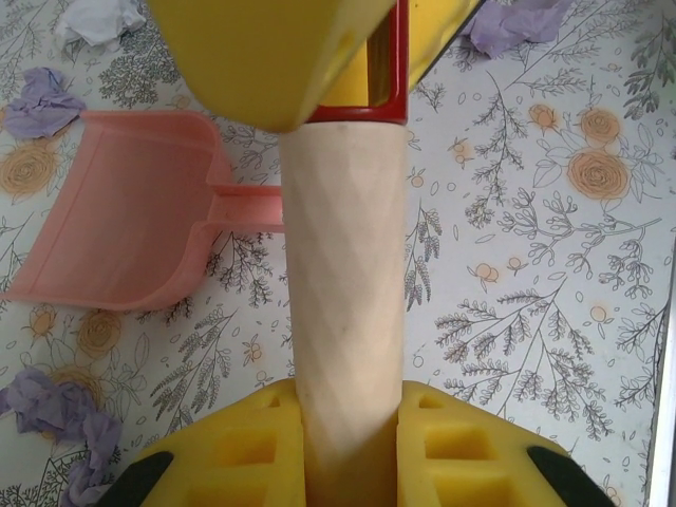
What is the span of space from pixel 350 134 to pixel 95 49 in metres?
0.372

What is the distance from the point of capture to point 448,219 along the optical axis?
26.7 cm

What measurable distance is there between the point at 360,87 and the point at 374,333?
4.2 cm

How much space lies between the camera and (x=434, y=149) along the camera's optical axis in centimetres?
28.6

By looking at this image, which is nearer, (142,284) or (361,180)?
(361,180)

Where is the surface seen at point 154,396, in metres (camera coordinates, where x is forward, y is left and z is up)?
(0.235, 0.107, -0.082)

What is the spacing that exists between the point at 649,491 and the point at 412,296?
0.505 ft

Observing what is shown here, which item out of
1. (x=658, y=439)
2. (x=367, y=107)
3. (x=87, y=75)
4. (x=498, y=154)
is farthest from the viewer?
(x=87, y=75)

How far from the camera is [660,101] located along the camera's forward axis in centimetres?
29.2

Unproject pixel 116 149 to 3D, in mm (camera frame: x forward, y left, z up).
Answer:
(297, 163, 76)

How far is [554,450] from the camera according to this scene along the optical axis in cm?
6.0

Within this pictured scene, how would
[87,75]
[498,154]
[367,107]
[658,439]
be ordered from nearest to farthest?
[367,107], [658,439], [498,154], [87,75]

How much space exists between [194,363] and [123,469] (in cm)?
6.5

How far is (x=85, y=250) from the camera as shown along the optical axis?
269 mm

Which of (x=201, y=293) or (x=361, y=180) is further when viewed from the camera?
(x=201, y=293)

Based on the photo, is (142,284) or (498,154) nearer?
(142,284)

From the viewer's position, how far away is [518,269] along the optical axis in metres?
0.253

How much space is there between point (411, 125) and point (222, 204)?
14.4cm

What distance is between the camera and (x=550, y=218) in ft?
0.866

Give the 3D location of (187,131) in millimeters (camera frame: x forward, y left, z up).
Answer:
(286, 108, 86)

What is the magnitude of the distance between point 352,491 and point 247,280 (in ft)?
0.641

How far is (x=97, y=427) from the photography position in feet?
0.730

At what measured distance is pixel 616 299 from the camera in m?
0.243
